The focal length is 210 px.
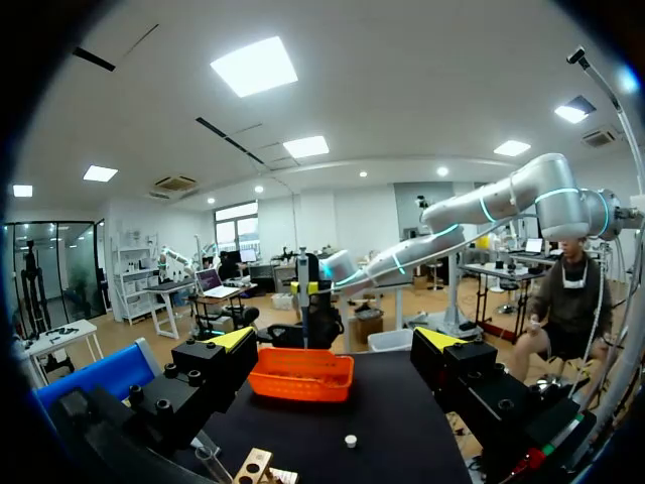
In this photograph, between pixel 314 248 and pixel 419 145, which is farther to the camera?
pixel 314 248

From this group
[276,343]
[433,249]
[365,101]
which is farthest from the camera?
[365,101]

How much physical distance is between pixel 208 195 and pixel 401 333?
4.686 metres

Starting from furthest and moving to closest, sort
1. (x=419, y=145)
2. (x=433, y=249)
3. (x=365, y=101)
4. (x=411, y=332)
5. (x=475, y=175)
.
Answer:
(x=475, y=175) > (x=419, y=145) > (x=365, y=101) > (x=411, y=332) > (x=433, y=249)

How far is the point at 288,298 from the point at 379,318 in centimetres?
194.6

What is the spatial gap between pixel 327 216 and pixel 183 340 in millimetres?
4136

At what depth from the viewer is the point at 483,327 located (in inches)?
75.42

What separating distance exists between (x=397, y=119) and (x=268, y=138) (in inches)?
68.60

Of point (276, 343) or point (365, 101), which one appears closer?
point (276, 343)

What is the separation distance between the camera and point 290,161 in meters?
3.520

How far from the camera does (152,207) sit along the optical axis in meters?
3.570

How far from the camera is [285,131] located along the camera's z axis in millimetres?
2429

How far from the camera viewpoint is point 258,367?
566 millimetres

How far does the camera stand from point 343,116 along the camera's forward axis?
2217 mm

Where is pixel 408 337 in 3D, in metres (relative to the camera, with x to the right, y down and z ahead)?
(0.680, 0.765, 1.737)

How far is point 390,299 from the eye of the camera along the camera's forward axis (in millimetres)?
3773

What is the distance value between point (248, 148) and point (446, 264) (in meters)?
4.299

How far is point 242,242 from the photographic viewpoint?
550.7cm

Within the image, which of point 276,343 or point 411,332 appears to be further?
point 411,332

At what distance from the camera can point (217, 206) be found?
210.24 inches

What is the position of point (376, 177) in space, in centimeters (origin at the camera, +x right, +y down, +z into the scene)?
(100.2, -171.3, 466.5)

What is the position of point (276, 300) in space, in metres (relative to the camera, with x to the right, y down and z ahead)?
(-1.019, 0.883, 3.721)

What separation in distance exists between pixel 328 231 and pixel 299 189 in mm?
1264
